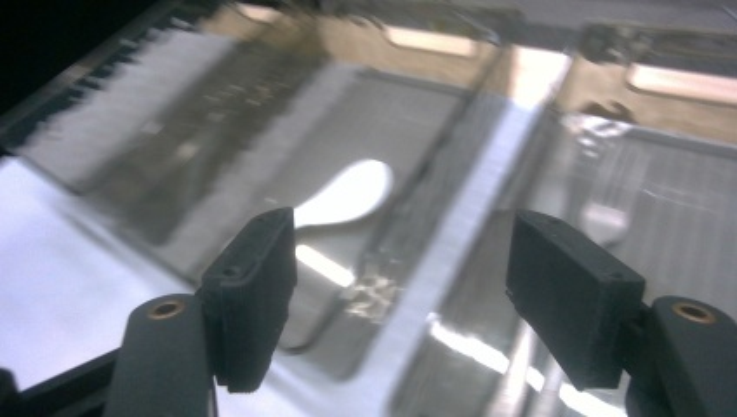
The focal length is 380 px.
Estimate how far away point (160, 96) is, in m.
0.415
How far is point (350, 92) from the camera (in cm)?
35.9
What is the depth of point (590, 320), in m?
0.069
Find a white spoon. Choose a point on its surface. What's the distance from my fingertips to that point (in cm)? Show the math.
Where the fingertips would meet: pixel (397, 237), depth ≈ 11.2 cm
White spoon: pixel (353, 193), depth ≈ 26.7 cm
Forward = object depth − fingertip depth = 26.7 − 11.2 = 15.5 cm
Right of the fingertips ≈ -1.9 cm
Down from the fingertips ≈ -2.0 cm
Total distance = √(forward² + right² + down²) = √(15.5² + (-1.9)² + (-2.0)²) = 15.7 cm
